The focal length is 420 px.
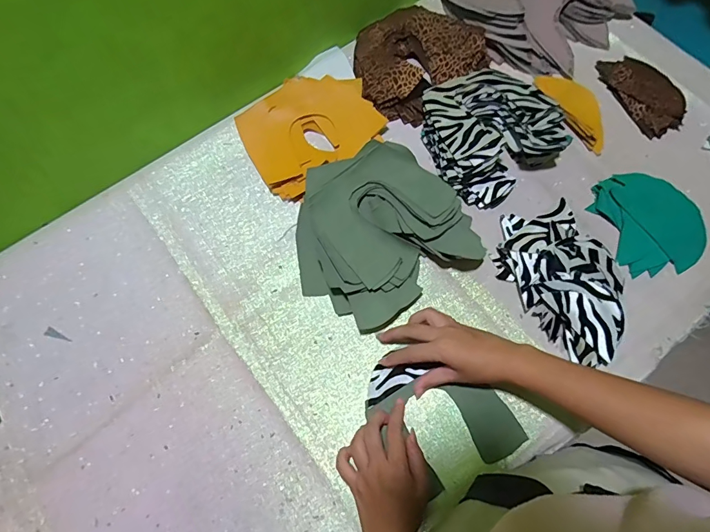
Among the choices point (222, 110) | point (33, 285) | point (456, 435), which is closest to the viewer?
point (456, 435)

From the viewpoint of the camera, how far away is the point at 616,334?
44.0 centimetres

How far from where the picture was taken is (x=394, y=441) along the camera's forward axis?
1.389ft

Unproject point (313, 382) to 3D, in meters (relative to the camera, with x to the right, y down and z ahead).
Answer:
(-0.047, 0.136, 0.489)

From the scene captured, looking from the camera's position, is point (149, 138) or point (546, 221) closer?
point (546, 221)

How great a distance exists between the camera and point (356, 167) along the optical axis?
512 millimetres

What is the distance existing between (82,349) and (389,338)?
0.371 metres

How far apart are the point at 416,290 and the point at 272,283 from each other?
182 millimetres

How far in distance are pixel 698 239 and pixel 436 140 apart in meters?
0.352

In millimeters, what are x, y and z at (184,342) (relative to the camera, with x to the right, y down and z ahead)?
(-202, 92, 517)

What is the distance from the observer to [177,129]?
0.608 m

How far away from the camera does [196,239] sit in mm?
567

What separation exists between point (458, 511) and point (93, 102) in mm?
611

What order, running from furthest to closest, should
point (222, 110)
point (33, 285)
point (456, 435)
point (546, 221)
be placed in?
point (222, 110)
point (33, 285)
point (546, 221)
point (456, 435)

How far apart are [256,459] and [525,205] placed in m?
0.449

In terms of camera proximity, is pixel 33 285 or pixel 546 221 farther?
pixel 33 285

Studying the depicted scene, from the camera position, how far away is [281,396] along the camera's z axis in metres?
0.486

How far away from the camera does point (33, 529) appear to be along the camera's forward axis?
46.3cm

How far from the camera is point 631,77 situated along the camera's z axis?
0.564m

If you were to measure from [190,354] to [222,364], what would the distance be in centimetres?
4.1

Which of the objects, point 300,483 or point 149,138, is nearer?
point 300,483

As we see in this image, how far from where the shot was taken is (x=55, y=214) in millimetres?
588

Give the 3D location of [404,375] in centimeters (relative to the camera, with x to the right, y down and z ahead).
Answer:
(5.8, 12.7, 47.7)
